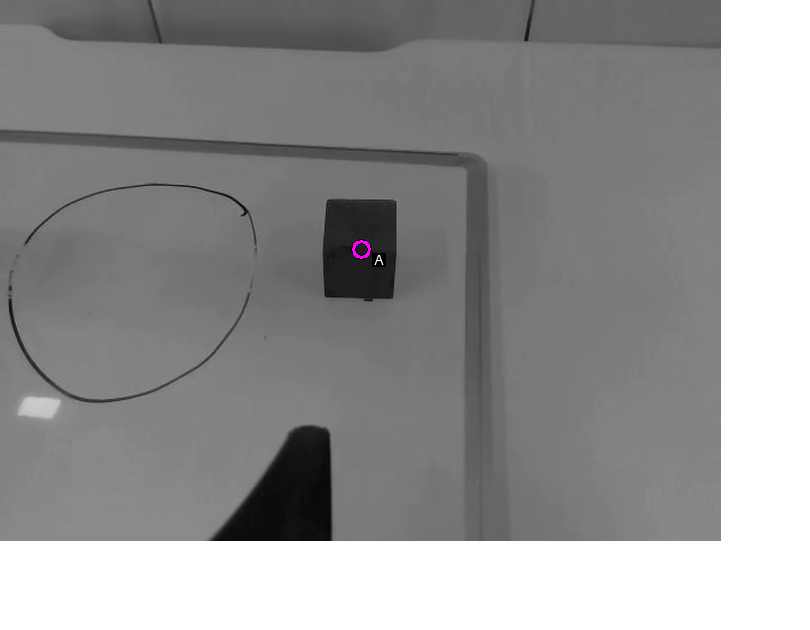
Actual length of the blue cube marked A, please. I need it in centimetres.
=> 6.9 cm
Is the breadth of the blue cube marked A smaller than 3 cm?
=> no
